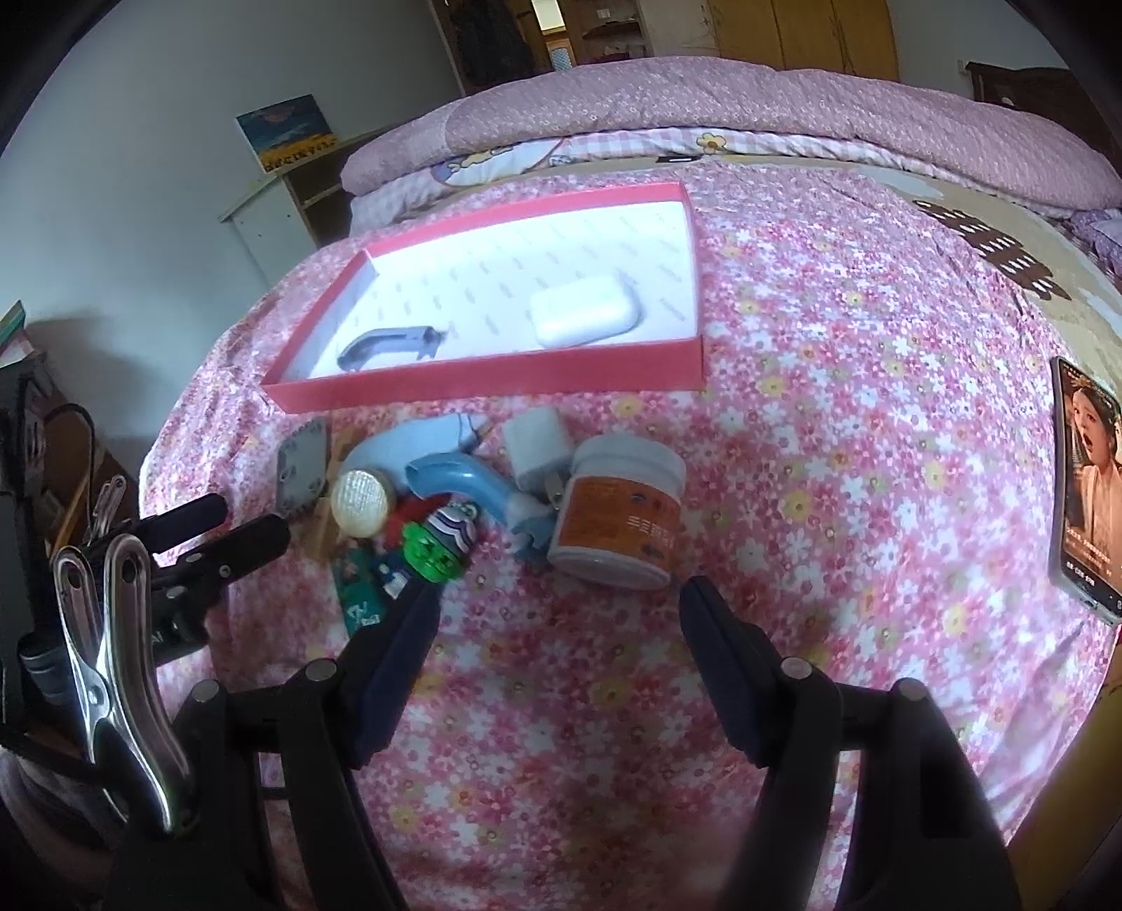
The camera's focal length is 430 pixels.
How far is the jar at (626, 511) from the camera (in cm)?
13.5
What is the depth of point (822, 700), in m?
0.060
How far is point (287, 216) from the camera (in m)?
1.039
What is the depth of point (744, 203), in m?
0.322
